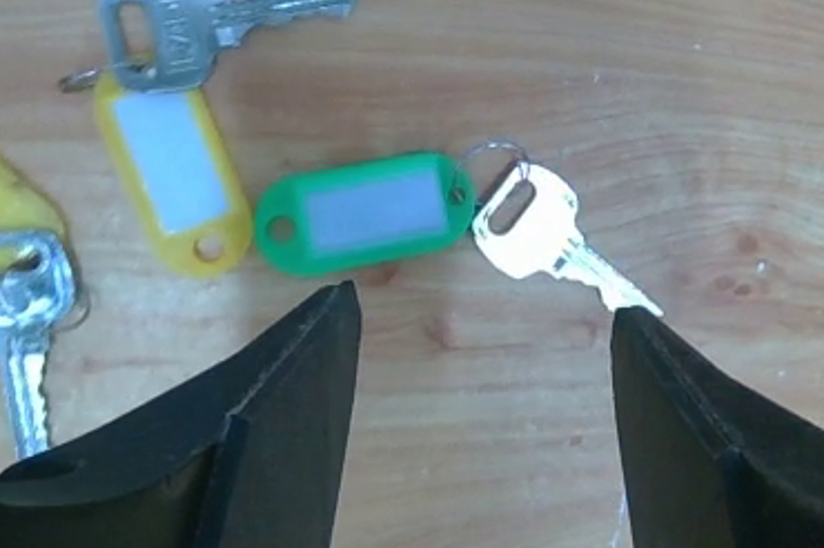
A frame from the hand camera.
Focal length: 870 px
Seen from the wrist camera, the green plastic tag at pixel (328,221) is offset from the fingertips by 34 millimeters to the left.
The distance from the camera to the yellow tag at pixel (161,134) is 182 millimeters.
Measured sideways from the fingers, the position of the silver key at pixel (542,243) is 13 millimeters to the right.
Horizontally, the yellow tag at pixel (161,134) is offset from the gripper to the left.
Only counting the approach direction, the green plastic tag at pixel (328,221) is forward of the fingertip plane by 37 millimeters.
